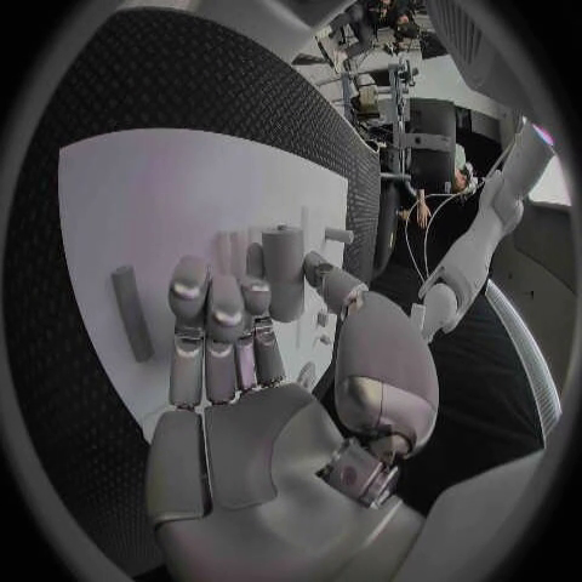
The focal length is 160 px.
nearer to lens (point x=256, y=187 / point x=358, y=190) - Point x=256, y=187
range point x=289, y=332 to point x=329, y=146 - 25.0 cm
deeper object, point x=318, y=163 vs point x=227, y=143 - Point x=318, y=163
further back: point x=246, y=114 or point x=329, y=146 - Point x=329, y=146
